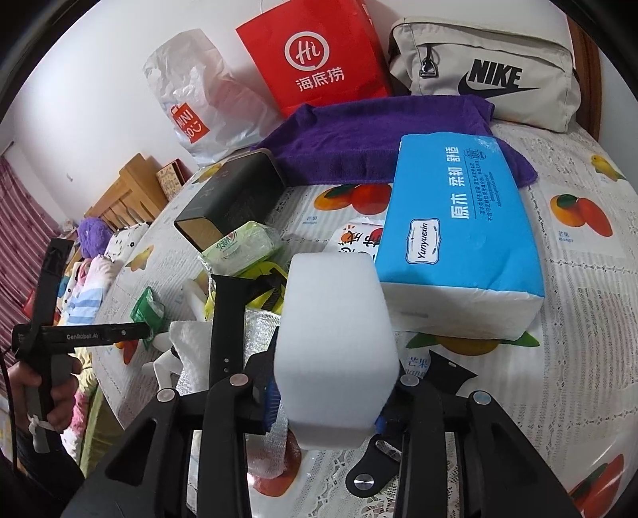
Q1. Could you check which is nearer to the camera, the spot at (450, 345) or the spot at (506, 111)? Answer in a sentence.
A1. That's the spot at (450, 345).

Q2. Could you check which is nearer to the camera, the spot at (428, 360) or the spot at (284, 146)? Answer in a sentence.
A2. That's the spot at (428, 360).

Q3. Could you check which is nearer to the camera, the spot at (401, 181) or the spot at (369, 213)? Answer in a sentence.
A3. That's the spot at (401, 181).

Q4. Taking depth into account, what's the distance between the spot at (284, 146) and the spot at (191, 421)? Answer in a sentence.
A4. That's roughly 41.2 cm.

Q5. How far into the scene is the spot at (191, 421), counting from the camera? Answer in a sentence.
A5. The spot at (191, 421) sits about 6.2 cm away.

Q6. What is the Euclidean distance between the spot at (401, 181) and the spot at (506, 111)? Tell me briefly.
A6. Around 31.2 cm.

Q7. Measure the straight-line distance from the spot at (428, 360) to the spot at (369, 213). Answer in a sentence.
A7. I get 14.2 cm.

